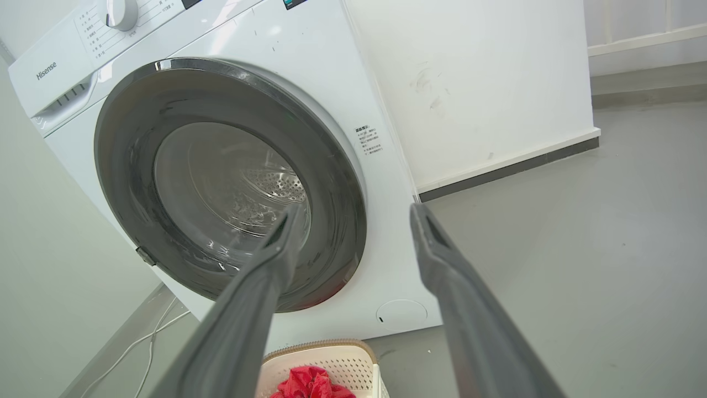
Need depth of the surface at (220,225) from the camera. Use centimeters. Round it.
Looks like 62 cm.

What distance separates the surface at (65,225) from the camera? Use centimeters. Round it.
Roughly 104 cm from the viewpoint.

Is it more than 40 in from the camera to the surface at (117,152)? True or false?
False

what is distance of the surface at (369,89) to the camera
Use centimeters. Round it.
40 cm or so.

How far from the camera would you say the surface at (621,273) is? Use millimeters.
About 591 mm.

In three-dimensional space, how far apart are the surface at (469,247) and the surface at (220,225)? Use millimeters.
The distance is about 710 mm.

